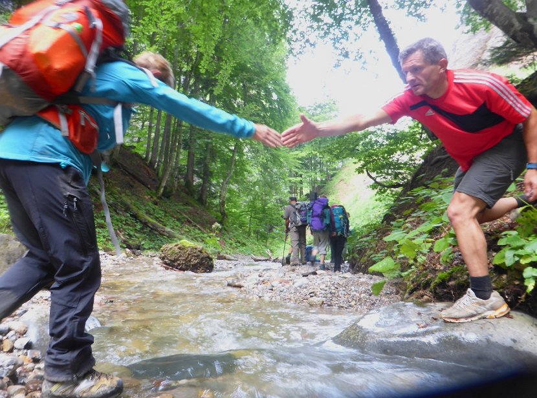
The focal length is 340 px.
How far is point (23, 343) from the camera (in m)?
2.336
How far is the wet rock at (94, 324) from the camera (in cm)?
324.1
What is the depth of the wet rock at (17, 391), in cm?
178.2
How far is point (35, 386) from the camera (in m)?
1.869
